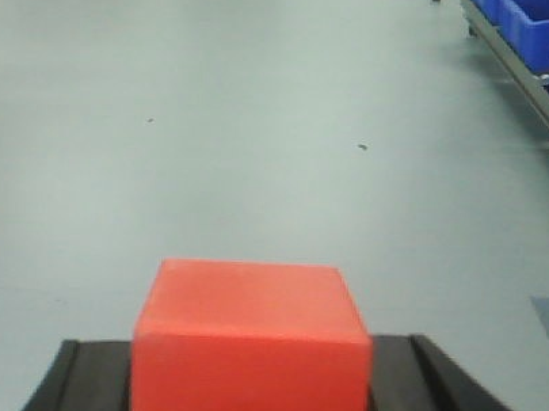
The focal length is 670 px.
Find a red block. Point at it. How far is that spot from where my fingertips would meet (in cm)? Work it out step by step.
Where the fingertips would meet: pixel (241, 367), depth ≈ 12.0 cm
Red block: pixel (252, 353), depth ≈ 9.3 cm
Forward = object depth − fingertip depth = 9.3 − 12.0 = -2.7 cm
Right of the fingertips ≈ 0.2 cm
Down from the fingertips ≈ -0.9 cm
Total distance = √(forward² + right² + down²) = √((-2.7)² + 0.2² + (-0.9)²) = 2.9 cm
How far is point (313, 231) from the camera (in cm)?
172.7
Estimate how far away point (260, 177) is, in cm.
195.6
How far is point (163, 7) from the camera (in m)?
3.27
